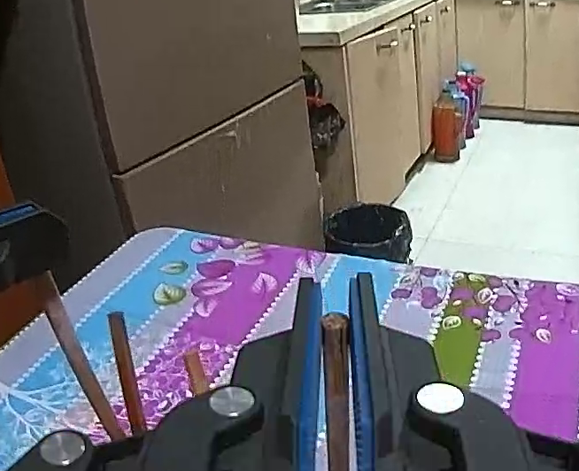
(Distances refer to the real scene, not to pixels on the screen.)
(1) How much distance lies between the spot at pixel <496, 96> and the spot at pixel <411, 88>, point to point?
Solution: Just about 935 millimeters.
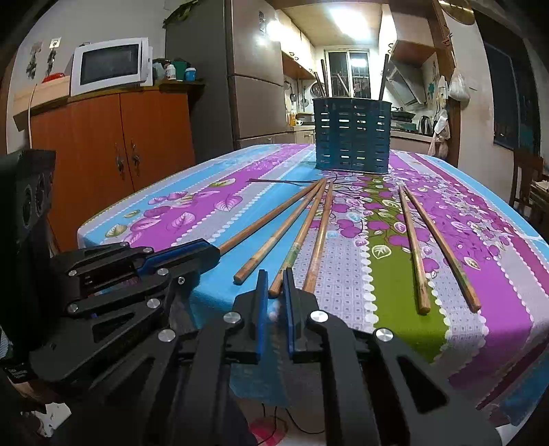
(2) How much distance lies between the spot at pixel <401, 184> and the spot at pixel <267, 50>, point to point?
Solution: Just about 1259 millimeters.
